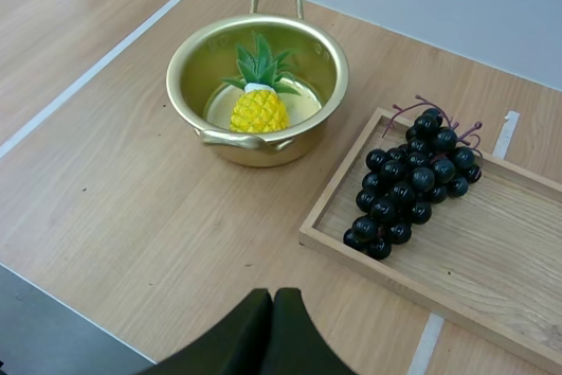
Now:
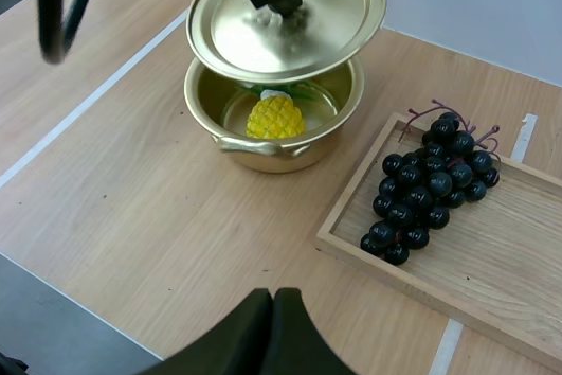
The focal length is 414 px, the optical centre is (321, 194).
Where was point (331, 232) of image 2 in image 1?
[314, 227]
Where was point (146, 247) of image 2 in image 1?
[127, 241]
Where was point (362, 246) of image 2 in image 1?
[345, 241]
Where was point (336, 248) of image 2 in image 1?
[319, 243]
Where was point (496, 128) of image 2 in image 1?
[479, 125]
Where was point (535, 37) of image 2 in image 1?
[517, 35]
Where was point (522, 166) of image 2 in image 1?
[504, 163]
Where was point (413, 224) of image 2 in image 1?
[395, 219]
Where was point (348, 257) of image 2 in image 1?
[331, 252]
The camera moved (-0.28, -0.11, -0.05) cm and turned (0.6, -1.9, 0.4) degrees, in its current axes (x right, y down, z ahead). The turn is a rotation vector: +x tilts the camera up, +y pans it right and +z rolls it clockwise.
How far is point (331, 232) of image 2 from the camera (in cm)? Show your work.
Same point in image 1: (314, 227)
Lens distortion: small
Corrected for the turn = (314, 227) rotated by (-0.6, 1.9, -0.4) degrees = (328, 231)
Disparity in x = 328 - 331 = -3 px, too small to triangulate
Estimated depth ≈ 36.6 cm
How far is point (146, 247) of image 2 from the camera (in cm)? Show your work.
Same point in image 1: (127, 241)
Lens distortion: small
Corrected for the turn = (127, 241) rotated by (-0.6, 1.9, -0.4) degrees = (144, 246)
Disparity in x = 144 - 146 = -2 px, too small to triangulate
Estimated depth ≈ 37.2 cm
